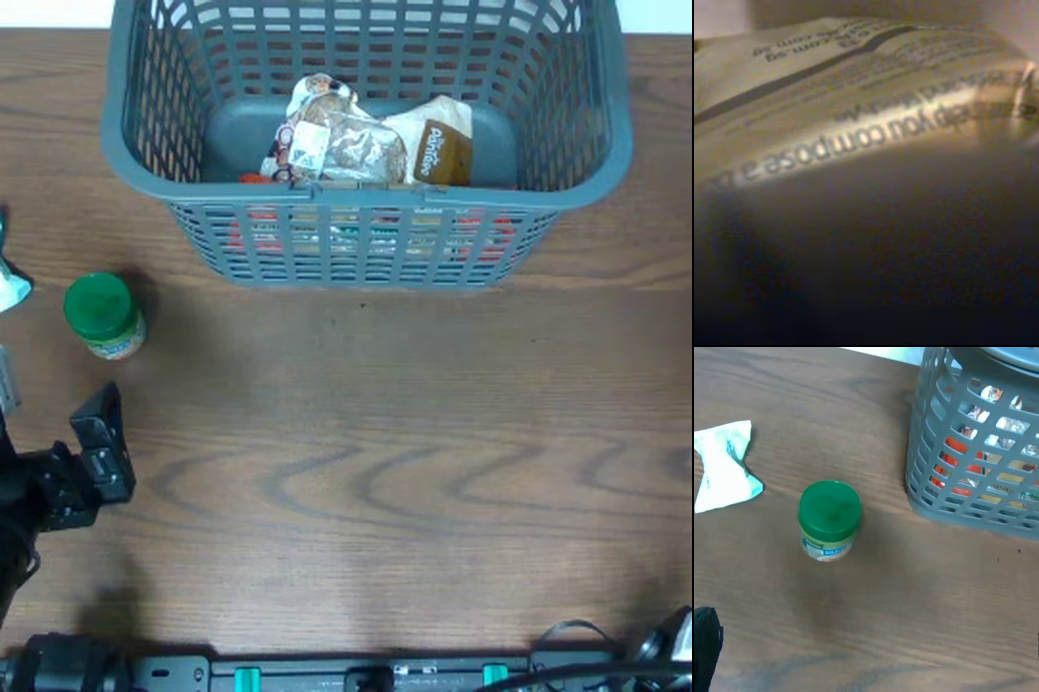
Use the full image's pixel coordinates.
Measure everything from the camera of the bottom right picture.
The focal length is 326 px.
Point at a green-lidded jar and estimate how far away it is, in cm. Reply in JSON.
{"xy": [831, 518], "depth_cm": 33.6}
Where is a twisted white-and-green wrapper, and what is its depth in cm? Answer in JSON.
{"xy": [724, 467], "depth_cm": 38.3}
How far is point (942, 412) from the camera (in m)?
0.314
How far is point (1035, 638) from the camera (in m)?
0.399
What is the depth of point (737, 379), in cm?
52.1
